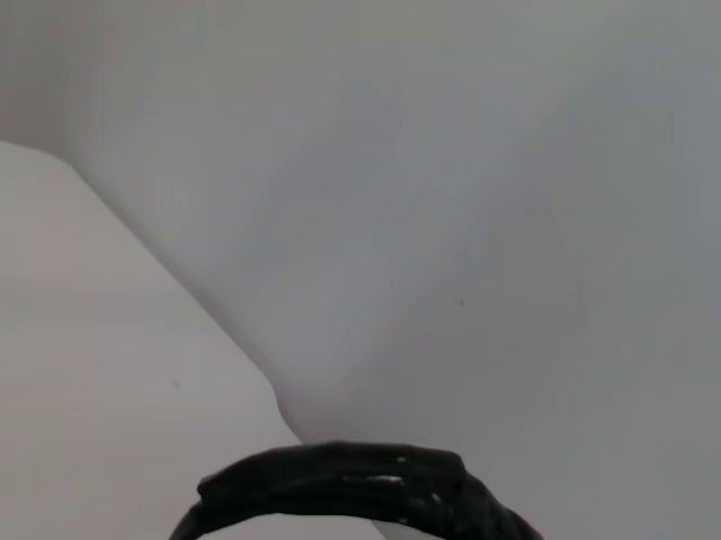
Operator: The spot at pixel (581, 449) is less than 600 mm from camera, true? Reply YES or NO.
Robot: YES
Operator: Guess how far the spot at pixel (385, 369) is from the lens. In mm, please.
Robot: The camera is 522 mm from the spot at pixel (385, 369).
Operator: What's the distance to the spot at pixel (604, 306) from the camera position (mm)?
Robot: Approximately 439 mm.
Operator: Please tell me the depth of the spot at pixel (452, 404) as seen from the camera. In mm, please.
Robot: Somewhere near 490 mm.
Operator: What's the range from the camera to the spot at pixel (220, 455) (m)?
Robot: Somewhere near 0.458 m.
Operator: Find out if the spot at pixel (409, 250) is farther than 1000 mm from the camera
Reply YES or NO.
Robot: NO
